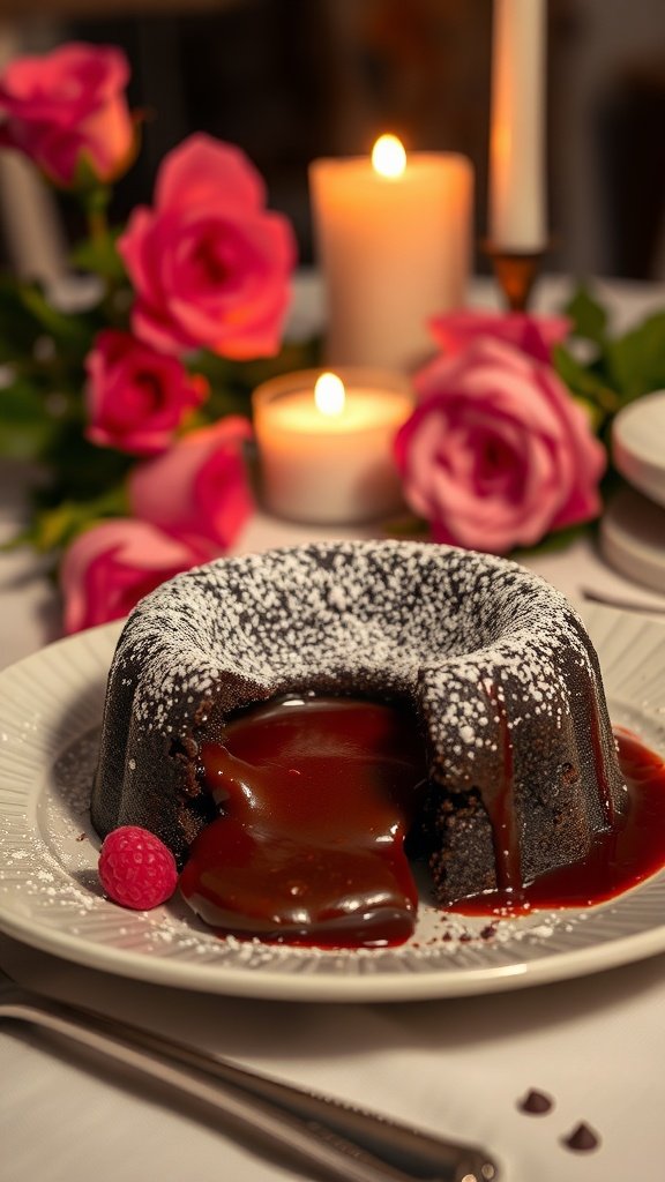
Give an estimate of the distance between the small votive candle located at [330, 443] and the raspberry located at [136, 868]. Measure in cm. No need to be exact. Roughly 24 centimetres
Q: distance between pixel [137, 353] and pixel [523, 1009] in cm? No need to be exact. Roughly 27 centimetres
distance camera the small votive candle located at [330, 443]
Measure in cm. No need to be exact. Roughly 64 centimetres
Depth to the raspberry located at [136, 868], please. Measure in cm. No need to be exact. Roughly 44 centimetres
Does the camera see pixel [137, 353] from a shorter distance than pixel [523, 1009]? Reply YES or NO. NO
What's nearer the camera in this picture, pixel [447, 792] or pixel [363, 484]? Pixel [447, 792]
